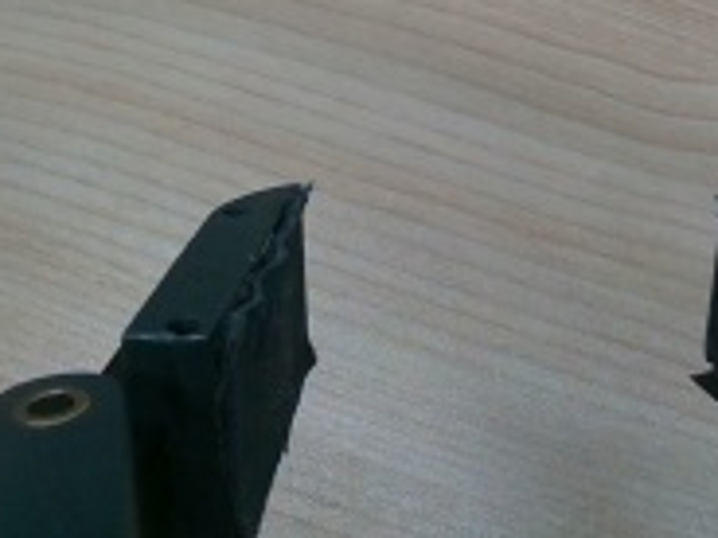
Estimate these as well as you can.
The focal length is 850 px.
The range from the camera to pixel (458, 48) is 18 cm.
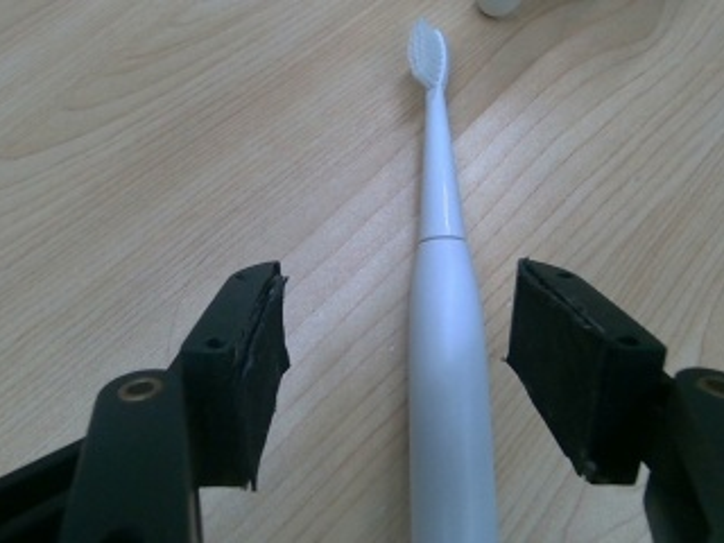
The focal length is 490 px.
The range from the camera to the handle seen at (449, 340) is 15 cm.
